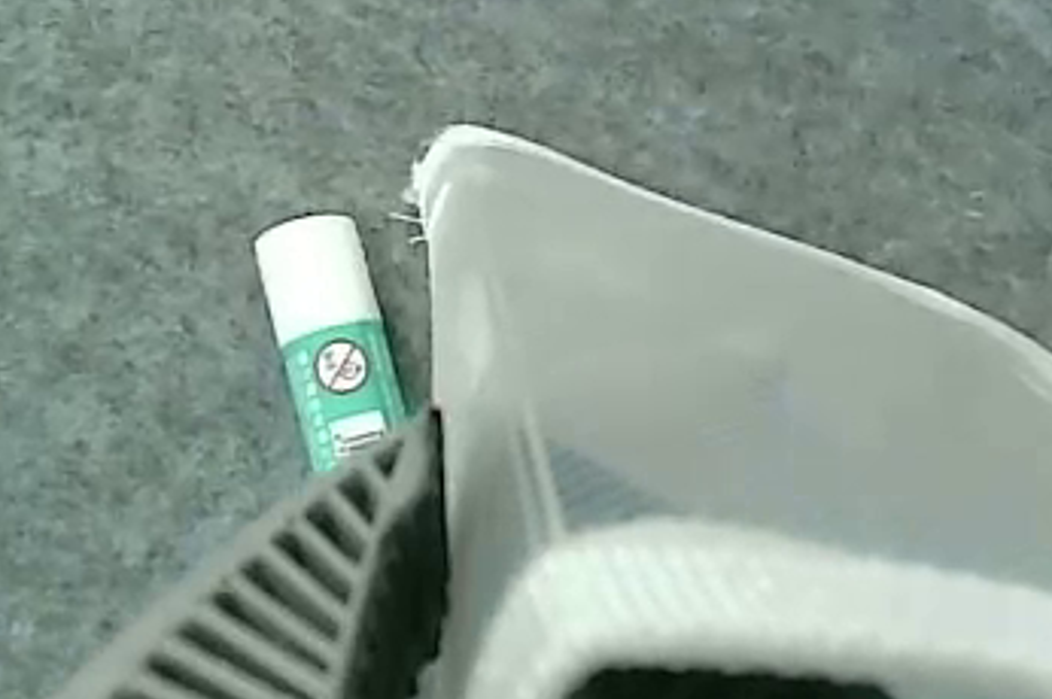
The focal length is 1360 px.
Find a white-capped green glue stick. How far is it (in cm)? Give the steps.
Location: (311, 262)
Opposite edges: (282, 352), (382, 325)
Apparent size = sqrt((382 - 282)^2 + (352 - 325)^2) = 104 px
Physical size: about 2.1 cm
Depth = focal length * physical size / apparent size = 1360 * 2.1 / 104 = 27.5 cm
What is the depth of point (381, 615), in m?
0.11
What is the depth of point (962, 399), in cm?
32.2
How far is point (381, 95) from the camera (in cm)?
31.5
